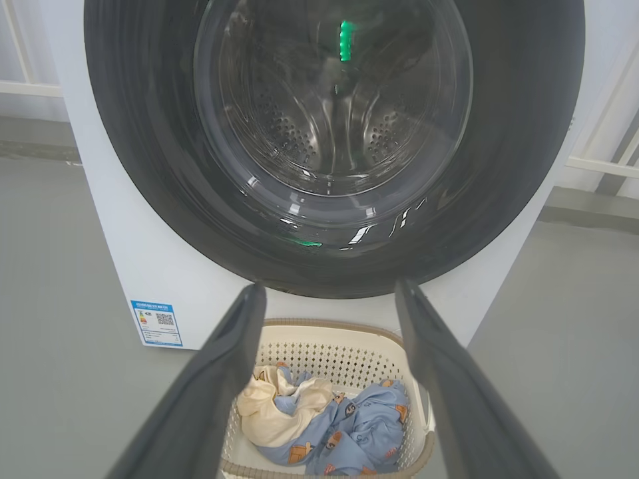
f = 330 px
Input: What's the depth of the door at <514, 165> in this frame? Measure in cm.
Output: 33.8
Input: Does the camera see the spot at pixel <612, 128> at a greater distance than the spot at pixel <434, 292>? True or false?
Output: True
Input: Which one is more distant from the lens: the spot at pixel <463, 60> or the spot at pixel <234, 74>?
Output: spot at pixel <234, 74>
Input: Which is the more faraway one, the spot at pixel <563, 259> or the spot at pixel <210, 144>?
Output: spot at pixel <563, 259>
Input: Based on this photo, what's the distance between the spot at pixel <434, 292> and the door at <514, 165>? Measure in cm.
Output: 23.2
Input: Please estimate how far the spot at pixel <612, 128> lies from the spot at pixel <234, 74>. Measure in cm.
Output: 143.0
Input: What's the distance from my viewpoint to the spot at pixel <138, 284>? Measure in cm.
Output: 51.5
